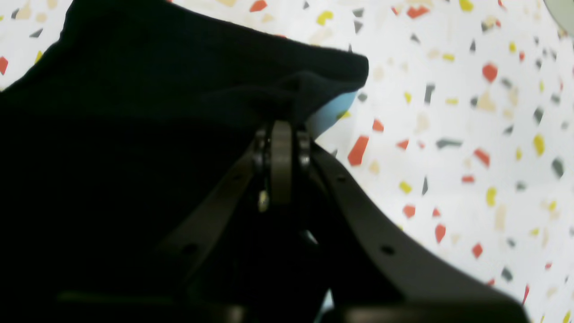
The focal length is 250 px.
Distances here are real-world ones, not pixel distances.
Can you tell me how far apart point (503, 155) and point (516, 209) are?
0.037 metres

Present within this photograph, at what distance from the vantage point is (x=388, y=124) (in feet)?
0.530

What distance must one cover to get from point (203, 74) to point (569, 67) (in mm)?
271

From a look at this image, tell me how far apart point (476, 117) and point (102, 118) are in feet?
0.765

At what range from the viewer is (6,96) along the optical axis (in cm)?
12.6

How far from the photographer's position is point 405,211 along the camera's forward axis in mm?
156

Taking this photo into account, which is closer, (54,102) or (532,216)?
(54,102)

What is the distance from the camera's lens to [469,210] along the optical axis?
16.1 cm

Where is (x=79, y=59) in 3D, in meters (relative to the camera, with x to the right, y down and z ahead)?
(-0.114, -0.056, 0.133)

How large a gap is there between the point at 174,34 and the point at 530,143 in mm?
248

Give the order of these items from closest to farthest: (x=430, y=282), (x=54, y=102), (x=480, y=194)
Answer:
1. (x=430, y=282)
2. (x=54, y=102)
3. (x=480, y=194)

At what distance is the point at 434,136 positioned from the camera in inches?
6.47

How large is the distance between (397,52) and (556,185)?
0.148 meters

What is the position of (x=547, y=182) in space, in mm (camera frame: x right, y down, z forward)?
(184, 15, 171)

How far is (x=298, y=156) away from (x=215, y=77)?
7.9 centimetres

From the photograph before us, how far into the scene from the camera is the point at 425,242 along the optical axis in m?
0.155

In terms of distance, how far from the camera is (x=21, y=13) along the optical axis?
0.143 meters

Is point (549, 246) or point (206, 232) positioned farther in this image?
point (549, 246)

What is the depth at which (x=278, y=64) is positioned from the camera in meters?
0.145

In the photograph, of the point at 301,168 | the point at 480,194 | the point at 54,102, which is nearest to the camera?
the point at 301,168

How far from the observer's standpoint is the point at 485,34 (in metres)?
0.179

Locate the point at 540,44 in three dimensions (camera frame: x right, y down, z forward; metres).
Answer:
(0.194, -0.090, 0.184)

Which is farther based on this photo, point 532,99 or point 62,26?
point 532,99
